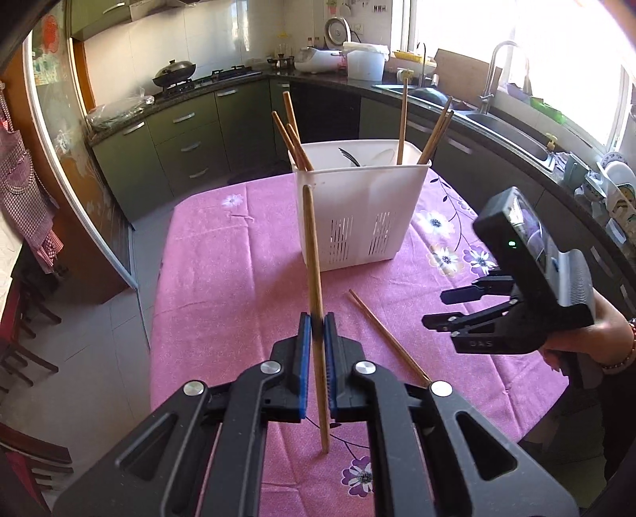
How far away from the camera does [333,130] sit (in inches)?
45.38

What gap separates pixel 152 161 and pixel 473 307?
1768mm

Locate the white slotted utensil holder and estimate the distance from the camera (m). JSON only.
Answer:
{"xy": [358, 207], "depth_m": 0.249}

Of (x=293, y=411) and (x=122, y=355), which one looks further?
(x=122, y=355)

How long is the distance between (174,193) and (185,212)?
1.41 meters

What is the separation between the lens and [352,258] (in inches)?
12.58

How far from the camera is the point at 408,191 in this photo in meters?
0.24

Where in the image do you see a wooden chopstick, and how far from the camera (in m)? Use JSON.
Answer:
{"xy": [312, 247], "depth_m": 0.133}

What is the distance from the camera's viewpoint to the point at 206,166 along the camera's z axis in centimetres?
155.7

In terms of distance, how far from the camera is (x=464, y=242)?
36.5cm

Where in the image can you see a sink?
(509,131)

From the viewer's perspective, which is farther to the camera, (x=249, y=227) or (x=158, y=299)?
(x=249, y=227)

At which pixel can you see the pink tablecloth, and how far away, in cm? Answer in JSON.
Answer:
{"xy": [223, 278], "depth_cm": 32.6}

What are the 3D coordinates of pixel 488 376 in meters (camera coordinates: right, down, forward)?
(0.215, 0.144, 0.223)

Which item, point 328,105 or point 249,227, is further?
point 328,105

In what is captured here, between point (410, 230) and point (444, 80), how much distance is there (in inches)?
45.36

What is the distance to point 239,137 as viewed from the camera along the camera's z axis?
1.55 meters

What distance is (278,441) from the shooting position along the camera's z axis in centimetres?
19.6

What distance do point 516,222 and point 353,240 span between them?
0.19 meters

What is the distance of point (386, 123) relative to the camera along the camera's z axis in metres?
0.86

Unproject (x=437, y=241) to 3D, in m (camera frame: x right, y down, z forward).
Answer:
(0.200, -0.031, 0.366)
